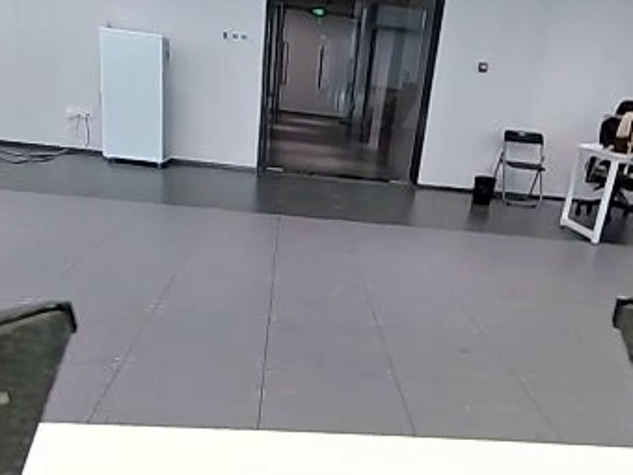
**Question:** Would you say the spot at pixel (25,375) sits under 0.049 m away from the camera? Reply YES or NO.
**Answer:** NO

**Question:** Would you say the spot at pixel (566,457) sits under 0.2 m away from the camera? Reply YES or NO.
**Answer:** NO

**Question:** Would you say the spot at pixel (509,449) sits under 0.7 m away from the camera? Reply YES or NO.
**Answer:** YES

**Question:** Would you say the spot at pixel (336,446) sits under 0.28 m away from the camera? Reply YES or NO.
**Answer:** NO

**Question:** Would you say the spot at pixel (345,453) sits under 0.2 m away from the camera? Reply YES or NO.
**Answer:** NO

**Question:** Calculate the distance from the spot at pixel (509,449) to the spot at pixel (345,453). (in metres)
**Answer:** 0.157

